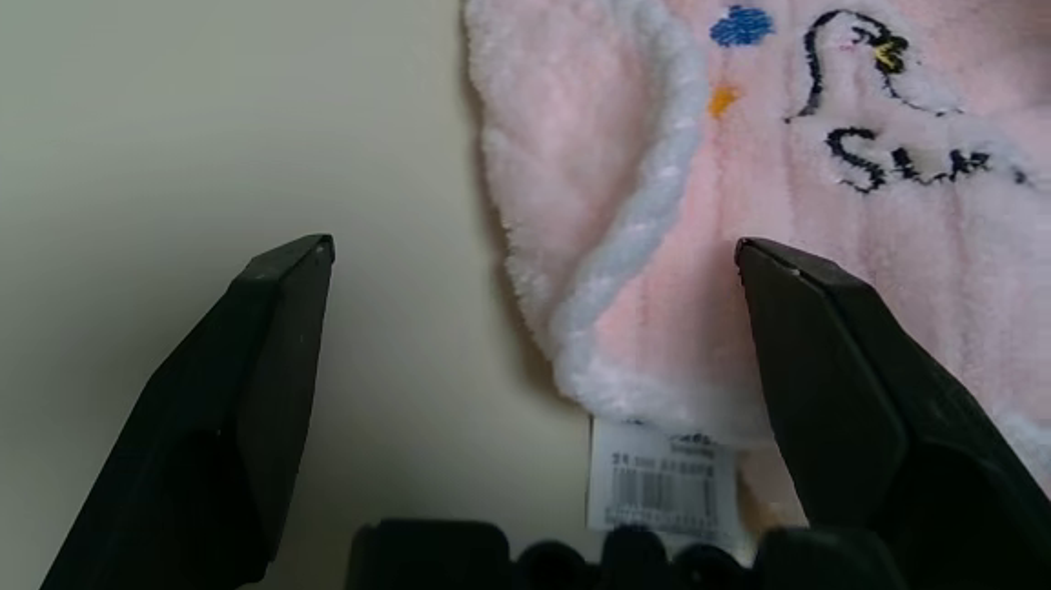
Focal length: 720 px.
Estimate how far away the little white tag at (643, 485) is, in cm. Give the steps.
Physical size ≈ 2.5 cm
Edge pixels: (589, 480), (737, 496)
Apparent size = √((737 − 589)² + (496 − 480)²) = 149 px
Depth = focal length × physical size ÷ apparent size = 720 × 2.5 ÷ 149 = 12.1 cm
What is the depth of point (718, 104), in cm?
13.7
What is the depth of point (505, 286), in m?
0.133
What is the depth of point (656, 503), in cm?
11.7
